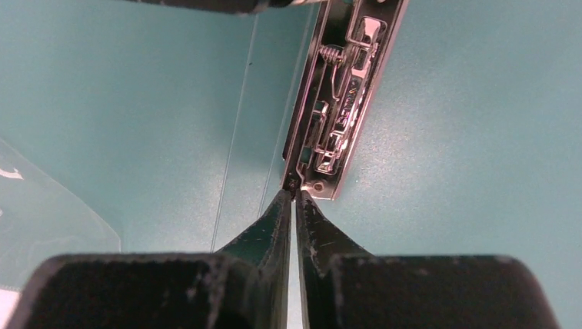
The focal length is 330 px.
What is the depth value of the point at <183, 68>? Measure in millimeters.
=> Roughly 140 mm.
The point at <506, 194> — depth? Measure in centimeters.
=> Maybe 16.6 cm.
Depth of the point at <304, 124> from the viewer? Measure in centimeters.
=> I'd estimate 14.5 cm.
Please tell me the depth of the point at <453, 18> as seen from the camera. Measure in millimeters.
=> Estimated at 132 mm.
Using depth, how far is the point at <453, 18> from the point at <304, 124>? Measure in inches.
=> About 2.9 in, straight-line.
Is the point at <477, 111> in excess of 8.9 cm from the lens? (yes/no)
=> Yes.
